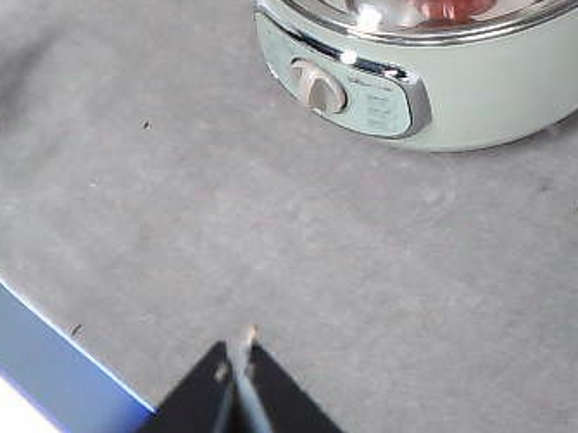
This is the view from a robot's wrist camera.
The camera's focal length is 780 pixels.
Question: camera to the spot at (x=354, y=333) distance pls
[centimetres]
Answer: 48.3 cm.

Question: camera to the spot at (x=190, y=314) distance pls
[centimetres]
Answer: 50.9 cm.

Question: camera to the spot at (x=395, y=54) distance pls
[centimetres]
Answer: 40.6 cm.

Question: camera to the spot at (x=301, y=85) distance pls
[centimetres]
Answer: 45.4 cm.

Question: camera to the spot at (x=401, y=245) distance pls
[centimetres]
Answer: 50.0 cm.

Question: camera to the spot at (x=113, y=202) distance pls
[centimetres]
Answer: 55.3 cm.

